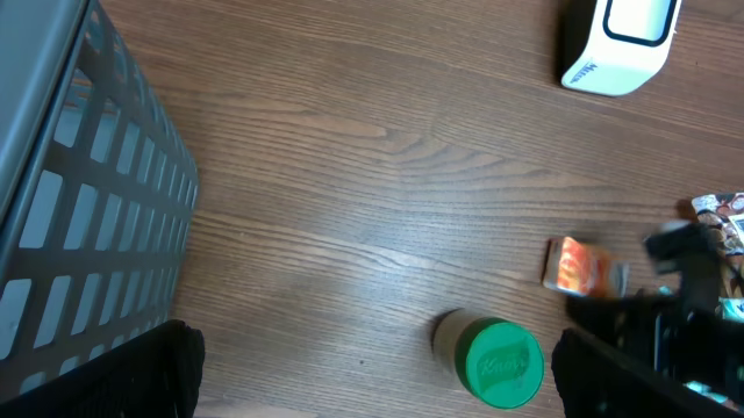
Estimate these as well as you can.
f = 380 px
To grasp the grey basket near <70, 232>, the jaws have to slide left.
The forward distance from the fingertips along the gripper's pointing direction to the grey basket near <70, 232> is 2.1 inches.
